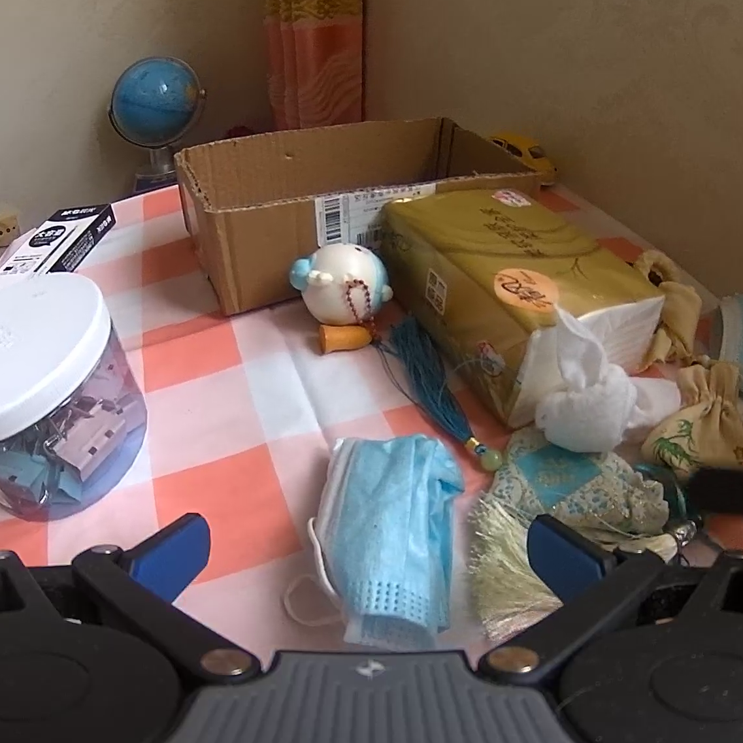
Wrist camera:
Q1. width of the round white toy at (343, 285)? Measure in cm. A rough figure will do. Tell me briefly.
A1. Somewhere near 5 cm.

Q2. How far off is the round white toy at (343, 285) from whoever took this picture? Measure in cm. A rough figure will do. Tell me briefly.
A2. About 24 cm from the camera.

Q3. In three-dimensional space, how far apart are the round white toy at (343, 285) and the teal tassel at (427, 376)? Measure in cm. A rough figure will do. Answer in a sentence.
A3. My estimate is 6 cm.

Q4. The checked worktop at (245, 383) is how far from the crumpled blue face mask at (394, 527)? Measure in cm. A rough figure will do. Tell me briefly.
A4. Around 13 cm.

